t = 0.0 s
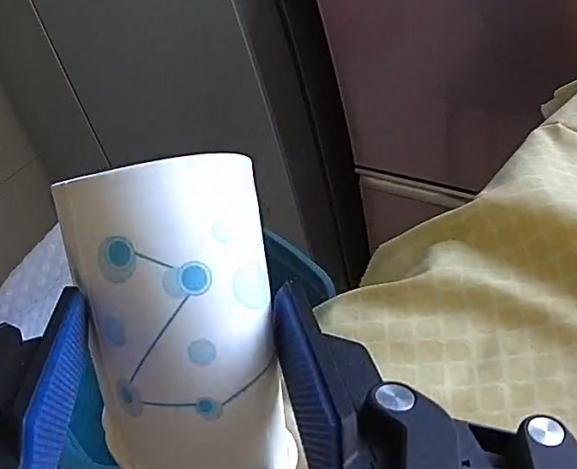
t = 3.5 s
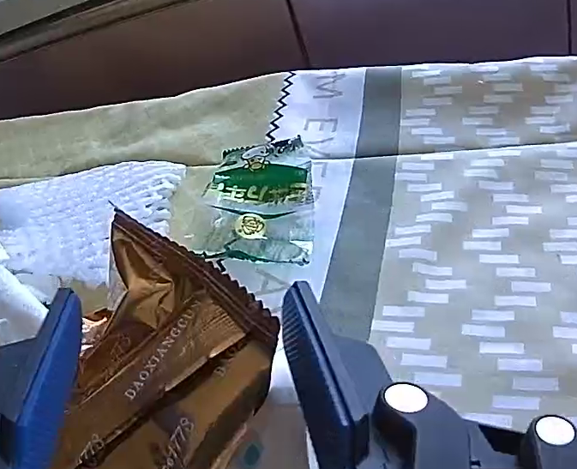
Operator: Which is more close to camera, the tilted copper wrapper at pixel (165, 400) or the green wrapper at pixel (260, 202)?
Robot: The tilted copper wrapper.
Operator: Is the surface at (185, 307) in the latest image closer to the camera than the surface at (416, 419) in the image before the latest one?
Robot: Nope.
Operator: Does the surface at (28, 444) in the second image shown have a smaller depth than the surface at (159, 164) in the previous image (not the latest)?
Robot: Yep.
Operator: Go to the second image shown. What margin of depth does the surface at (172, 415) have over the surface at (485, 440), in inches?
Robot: Approximately 1.7 inches.
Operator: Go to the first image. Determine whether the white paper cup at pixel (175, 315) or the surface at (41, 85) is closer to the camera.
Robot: The white paper cup at pixel (175, 315).
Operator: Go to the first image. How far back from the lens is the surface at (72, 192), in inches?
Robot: Approximately 4.0 inches.
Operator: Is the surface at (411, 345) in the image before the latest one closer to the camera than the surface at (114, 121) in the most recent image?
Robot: Yep.
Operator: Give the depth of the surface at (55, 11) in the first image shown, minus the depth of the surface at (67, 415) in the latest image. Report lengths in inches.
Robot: 27.7 inches.
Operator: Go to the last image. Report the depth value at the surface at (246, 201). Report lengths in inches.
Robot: Approximately 9.2 inches.
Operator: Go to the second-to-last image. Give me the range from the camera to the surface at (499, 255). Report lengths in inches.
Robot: Approximately 9.3 inches.
